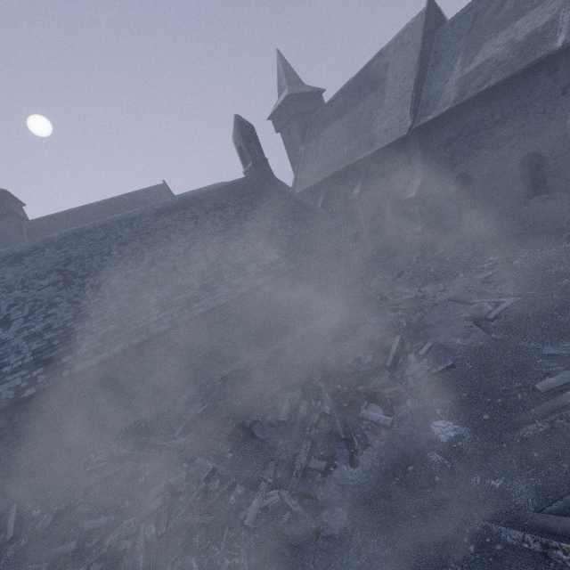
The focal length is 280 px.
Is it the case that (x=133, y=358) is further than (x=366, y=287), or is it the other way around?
(x=366, y=287)

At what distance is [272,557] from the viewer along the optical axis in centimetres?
472

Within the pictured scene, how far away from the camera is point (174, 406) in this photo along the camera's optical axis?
36.8ft

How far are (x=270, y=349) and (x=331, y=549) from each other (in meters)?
7.95

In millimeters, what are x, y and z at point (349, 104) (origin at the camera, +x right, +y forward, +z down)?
(4814, 21250, -13447)

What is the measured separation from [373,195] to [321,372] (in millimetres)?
14718

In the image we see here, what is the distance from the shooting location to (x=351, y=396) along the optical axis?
7723 millimetres

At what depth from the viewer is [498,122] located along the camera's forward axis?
12.5m

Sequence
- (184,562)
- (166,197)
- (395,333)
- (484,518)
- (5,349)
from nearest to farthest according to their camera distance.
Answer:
(484,518), (184,562), (395,333), (5,349), (166,197)

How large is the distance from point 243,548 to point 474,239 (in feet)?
54.6

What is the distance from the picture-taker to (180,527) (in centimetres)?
590

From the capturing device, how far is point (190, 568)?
506 cm

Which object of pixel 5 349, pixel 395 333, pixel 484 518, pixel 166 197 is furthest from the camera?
pixel 166 197

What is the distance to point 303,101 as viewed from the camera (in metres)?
26.3

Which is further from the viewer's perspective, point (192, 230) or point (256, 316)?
point (192, 230)

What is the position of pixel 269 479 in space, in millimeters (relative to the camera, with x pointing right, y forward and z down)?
(-336, 6145, 4196)

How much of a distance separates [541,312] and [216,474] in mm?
9495

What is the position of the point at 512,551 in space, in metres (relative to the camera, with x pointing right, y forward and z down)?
(2.87, 3.60, 3.37)

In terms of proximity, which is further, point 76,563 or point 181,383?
point 181,383

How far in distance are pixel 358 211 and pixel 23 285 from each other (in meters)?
19.0

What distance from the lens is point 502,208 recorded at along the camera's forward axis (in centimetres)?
1368

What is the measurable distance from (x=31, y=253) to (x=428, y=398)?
18.8 m

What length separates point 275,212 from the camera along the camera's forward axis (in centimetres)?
1772
